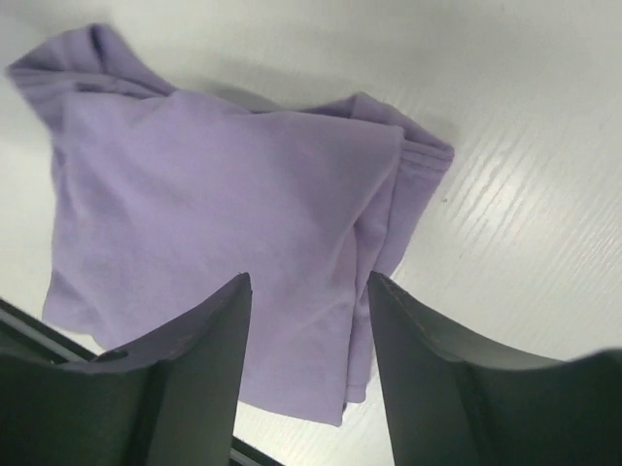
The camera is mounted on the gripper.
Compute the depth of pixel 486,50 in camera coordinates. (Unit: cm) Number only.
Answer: 20.4
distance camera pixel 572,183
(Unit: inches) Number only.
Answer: 8.5
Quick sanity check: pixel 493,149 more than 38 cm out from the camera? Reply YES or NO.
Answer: NO.
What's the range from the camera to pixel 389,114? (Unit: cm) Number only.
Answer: 21.7
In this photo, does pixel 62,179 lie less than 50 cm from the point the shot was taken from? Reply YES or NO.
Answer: YES.
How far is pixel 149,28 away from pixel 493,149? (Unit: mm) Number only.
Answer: 234
